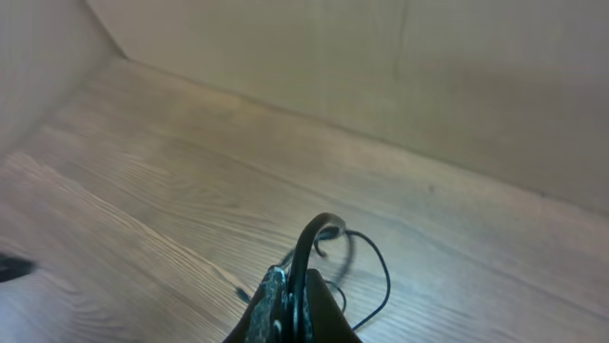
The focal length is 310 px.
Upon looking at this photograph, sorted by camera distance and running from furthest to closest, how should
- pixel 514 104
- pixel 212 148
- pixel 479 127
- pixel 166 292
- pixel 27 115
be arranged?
pixel 27 115
pixel 212 148
pixel 166 292
pixel 479 127
pixel 514 104

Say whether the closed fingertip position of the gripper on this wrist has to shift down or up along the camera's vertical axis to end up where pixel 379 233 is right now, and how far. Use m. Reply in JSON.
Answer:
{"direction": "down", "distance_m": 0.080}

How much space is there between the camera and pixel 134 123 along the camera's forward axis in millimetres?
795

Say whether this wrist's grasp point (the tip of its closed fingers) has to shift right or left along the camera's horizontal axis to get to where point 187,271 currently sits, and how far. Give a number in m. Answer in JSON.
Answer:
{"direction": "left", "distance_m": 0.213}

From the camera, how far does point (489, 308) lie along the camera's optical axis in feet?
1.551

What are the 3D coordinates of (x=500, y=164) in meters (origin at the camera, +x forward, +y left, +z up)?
(0.545, -0.352, 0.010)

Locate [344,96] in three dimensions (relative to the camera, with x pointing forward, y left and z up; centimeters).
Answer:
(60.3, -8.4, 14.3)

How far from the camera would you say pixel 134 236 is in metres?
0.630

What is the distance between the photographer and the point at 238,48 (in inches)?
25.28

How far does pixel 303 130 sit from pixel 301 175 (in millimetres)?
117

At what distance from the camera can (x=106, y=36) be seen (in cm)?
91.6

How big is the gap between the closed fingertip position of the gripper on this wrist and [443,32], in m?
0.422

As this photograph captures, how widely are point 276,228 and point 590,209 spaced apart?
0.547m

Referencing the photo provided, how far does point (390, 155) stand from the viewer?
2.071ft

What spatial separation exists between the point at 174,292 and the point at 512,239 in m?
0.598

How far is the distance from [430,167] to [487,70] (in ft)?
0.751

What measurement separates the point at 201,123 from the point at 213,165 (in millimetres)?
135

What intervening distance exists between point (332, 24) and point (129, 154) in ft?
1.856

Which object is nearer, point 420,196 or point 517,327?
point 517,327

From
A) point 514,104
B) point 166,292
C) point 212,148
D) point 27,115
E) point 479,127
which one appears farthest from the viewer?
point 27,115

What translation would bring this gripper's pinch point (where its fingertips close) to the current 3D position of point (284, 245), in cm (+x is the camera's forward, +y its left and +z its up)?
(47.7, 3.1, -10.4)

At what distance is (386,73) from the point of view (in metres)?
0.507

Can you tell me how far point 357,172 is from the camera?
62.4cm

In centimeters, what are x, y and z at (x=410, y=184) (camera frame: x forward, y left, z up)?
(59.4, -20.9, -2.8)

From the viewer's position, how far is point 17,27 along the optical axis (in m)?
0.743

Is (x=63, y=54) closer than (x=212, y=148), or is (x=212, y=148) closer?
(x=212, y=148)

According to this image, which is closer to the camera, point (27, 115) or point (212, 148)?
point (212, 148)
